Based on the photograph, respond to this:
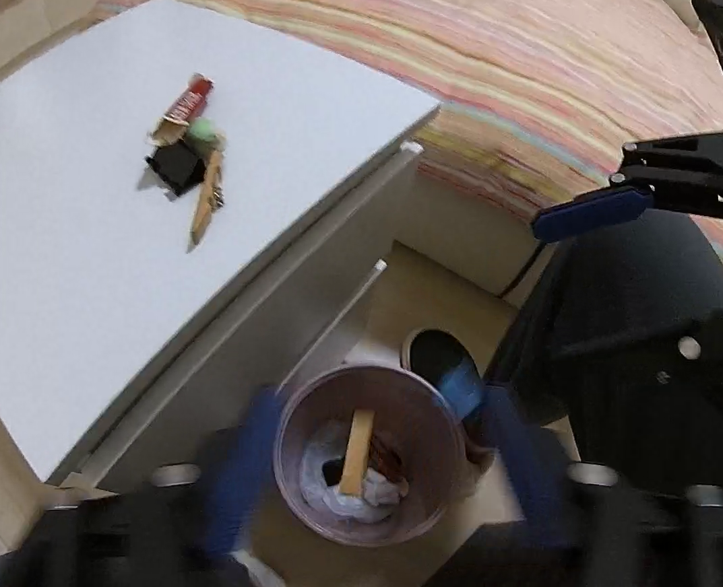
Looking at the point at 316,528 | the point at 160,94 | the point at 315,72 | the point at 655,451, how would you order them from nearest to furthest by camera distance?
the point at 655,451 → the point at 160,94 → the point at 315,72 → the point at 316,528

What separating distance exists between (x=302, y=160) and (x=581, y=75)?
56.4 centimetres

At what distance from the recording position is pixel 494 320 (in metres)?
0.73

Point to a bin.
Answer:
(372,533)

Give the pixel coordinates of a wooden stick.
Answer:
(358, 459)

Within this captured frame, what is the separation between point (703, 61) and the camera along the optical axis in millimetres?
975

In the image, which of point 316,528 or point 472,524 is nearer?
point 316,528

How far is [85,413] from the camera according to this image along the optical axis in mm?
146

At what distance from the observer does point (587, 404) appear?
267 mm

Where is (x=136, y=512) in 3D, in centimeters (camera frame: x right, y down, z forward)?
(-4.5, 4.3, 6.5)

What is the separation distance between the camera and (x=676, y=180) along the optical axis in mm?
137

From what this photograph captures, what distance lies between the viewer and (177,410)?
0.705 ft

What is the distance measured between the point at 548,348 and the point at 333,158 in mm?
213

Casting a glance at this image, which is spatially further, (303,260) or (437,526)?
(437,526)

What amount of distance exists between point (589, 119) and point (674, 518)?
0.57 meters

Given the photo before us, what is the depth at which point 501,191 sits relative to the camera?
0.48 metres

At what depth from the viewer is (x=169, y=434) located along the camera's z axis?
0.22 meters

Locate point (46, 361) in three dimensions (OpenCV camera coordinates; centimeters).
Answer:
(-15.0, 3.2, 15.3)

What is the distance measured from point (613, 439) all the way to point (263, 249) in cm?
25.4
